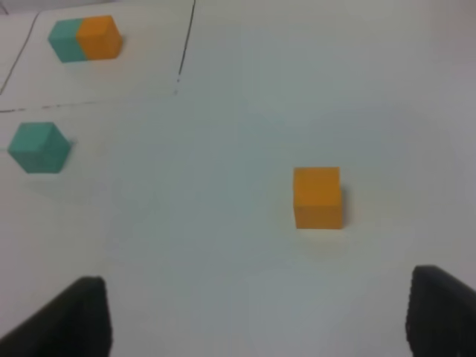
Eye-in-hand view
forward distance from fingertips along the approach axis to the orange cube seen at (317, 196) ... 24 centimeters.
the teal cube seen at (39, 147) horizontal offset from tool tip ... Left: 20 centimeters.
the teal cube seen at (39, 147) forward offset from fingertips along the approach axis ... 35 centimeters.
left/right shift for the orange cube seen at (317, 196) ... Right: 7 centimeters.
